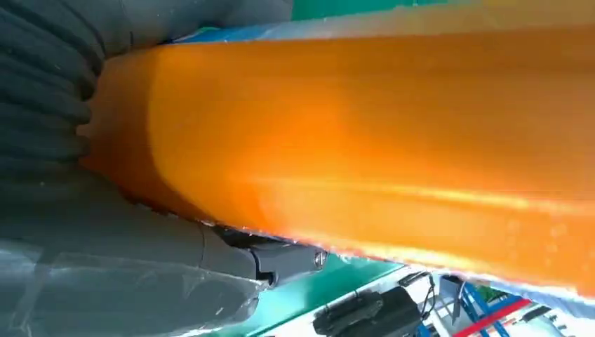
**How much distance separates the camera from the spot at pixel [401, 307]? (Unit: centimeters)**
Maybe 84.5 cm.

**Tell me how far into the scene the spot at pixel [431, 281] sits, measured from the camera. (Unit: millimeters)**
Maybe 989 mm.

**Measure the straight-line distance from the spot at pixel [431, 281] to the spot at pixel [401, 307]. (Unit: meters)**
Straight line: 0.207 m.

